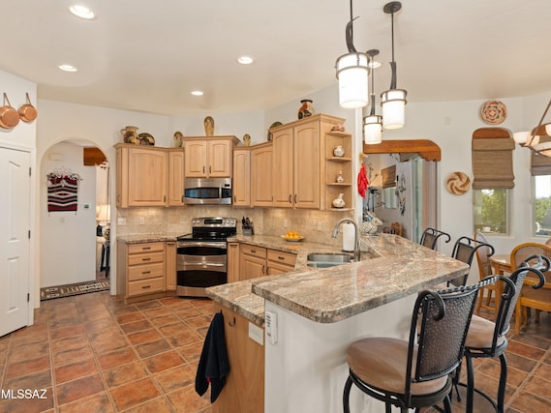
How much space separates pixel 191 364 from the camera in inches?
111

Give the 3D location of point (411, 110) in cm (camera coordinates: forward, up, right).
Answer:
(474, 141, 200)

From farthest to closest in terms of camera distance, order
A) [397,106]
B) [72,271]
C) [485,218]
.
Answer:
[72,271] > [485,218] > [397,106]

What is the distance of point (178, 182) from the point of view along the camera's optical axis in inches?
198

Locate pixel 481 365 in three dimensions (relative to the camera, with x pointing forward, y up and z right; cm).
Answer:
(284, -140, 182)

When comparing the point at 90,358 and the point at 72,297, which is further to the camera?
the point at 72,297

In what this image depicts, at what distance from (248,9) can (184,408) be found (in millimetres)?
2902

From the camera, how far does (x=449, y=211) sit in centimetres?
471

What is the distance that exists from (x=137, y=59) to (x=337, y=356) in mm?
3230

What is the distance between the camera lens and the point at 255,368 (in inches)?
59.1

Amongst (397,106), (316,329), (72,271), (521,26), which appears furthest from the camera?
(72,271)

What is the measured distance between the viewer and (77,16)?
2425 mm

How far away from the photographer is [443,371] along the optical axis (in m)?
1.25

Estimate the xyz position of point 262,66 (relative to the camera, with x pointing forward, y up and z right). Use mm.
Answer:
(3362, 1476, -133)

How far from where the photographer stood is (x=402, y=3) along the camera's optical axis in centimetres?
228

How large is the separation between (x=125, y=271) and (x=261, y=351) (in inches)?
144

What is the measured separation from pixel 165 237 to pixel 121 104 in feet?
6.77

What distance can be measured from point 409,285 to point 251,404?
933mm

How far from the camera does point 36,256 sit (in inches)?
161

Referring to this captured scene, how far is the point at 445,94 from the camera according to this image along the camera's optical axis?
14.2 ft

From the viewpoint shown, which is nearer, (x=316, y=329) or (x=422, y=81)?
(x=316, y=329)

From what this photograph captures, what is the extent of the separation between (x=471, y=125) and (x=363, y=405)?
4340 mm

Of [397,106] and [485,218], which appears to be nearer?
[397,106]
